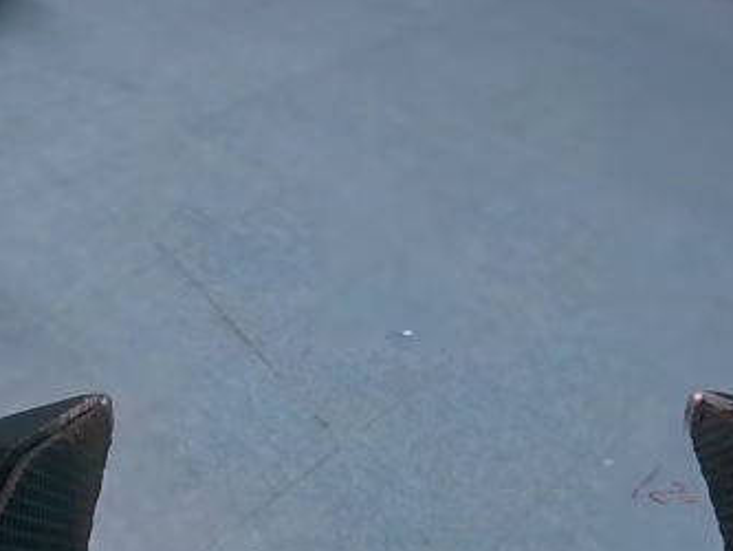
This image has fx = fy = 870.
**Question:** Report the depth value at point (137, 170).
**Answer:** 26.3cm

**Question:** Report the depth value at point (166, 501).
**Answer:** 17.7cm

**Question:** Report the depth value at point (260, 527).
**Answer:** 17.5cm

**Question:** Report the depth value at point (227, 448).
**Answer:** 19.0cm

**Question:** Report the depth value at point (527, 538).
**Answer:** 18.1cm

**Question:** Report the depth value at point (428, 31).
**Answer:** 37.7cm

